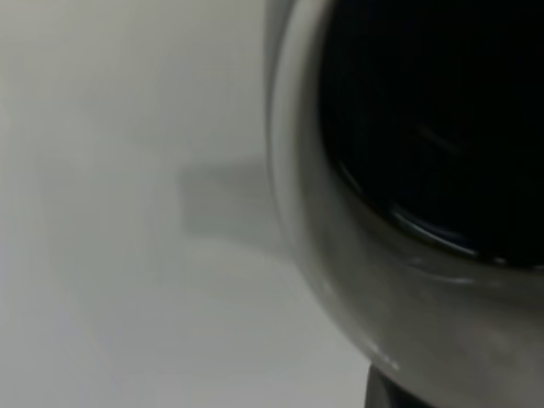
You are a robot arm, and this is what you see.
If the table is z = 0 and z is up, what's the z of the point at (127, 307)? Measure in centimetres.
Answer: Roughly 0.0 cm.
